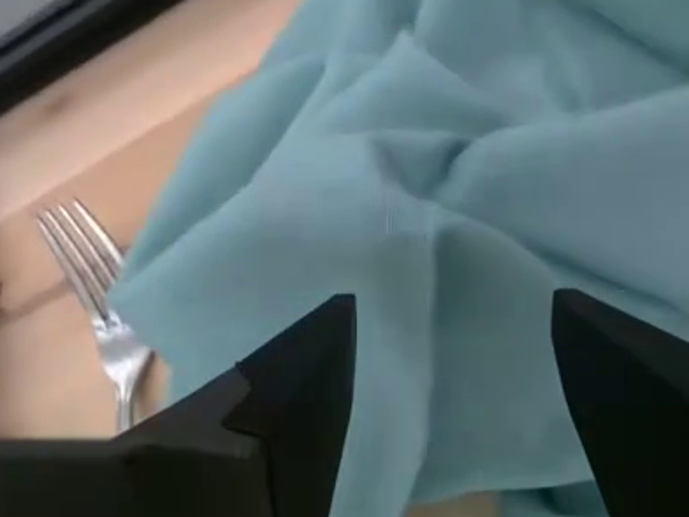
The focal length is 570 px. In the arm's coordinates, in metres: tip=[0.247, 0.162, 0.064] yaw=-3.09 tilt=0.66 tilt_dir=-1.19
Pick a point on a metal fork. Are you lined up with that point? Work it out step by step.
Metal fork: at (76, 238)
Going straight down, the gripper lands at: (472, 326)
Gap right in the image ≈ -0.174 m
Gap up in the image ≈ 0.044 m
Image right, in the arm's axes = (cos(yaw), sin(yaw)) = (cos(-3.09), sin(-3.09)) = (-0.999, -0.052)
Image up, in the arm's axes = (-sin(yaw), cos(yaw)) = (0.052, -0.999)
Move = gap right × image right + gap up × image up = -0.174 × (-0.999, -0.052) + 0.044 × (0.052, -0.999) = (0.176, -0.035) m
Target = tip + move = (0.247, 0.162) + (0.176, -0.035) = (0.423, 0.127) m
Length of the move = √(0.176² + (-0.035)²) = 0.179 m
Lined up (within 0.02 m)? 0.179 ≥ 0.02, so no
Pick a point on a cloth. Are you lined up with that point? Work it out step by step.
Cloth: at (568, 99)
Going straight down, the gripper lands at: (472, 326)
Gap right in the image ≈ 0.026 m
Gap up in the image ≈ 0.065 m
Image right, in the arm's axes = (cos(yaw), sin(yaw)) = (cos(-3.09), sin(-3.09)) = (-0.999, -0.052)
Image up, in the arm's axes = (-sin(yaw), cos(yaw)) = (0.052, -0.999)
Move = gap right × image right + gap up × image up = 0.026 × (-0.999, -0.052) + 0.065 × (0.052, -0.999) = (-0.023, -0.066) m
Target = tip + move = (0.247, 0.162) + (-0.023, -0.066) = (0.224, 0.096) m
Length of the move = √((-0.023)² + (-0.066)²) = 0.070 m
Lined up (within 0.02 m)? 0.070 ≥ 0.02, so no
